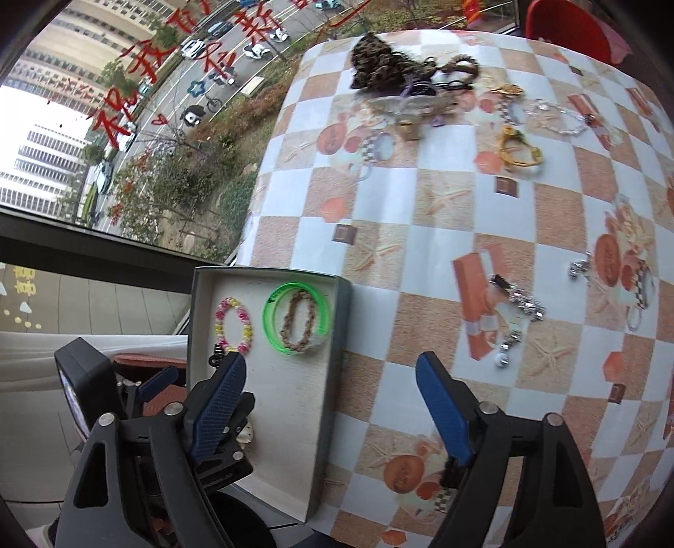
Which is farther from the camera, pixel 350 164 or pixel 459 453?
pixel 350 164

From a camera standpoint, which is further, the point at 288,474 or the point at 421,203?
the point at 288,474

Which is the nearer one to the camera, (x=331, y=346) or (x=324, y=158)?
(x=331, y=346)

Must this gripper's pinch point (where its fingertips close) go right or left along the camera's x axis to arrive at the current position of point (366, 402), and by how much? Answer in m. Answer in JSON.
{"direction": "right", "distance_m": 0.035}

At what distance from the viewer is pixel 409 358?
22.6 centimetres

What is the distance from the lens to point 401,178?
250mm

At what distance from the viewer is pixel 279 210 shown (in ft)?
1.018

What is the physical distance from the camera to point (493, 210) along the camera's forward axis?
0.205 metres

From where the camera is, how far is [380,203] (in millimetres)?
257

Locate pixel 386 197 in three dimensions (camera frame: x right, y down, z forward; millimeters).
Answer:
(59, -94, 254)

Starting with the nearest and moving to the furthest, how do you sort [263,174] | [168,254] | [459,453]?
[459,453], [263,174], [168,254]

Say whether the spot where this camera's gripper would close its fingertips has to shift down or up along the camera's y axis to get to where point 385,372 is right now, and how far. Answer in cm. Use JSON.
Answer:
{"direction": "down", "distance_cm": 4.4}

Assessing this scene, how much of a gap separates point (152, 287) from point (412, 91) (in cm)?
73.7

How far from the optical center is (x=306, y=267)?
28.3cm

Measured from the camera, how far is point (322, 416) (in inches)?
8.55

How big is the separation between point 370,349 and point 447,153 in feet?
0.726

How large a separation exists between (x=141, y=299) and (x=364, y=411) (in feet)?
12.326

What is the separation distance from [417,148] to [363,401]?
274 millimetres

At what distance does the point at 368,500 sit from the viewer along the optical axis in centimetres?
21.6

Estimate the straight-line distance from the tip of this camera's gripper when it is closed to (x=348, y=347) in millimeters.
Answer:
127

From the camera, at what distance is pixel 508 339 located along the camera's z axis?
0.186 meters

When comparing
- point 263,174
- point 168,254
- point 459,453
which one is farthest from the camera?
point 168,254

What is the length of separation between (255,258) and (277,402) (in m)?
0.178

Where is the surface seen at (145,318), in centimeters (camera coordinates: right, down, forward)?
(-247.2, 41.0, 281.4)

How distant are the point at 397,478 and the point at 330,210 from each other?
0.301 meters

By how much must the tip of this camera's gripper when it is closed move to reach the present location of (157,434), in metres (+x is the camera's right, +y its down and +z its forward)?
(-0.053, 0.008, -0.073)

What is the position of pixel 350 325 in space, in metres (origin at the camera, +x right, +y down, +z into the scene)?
(0.020, 0.037, 0.255)
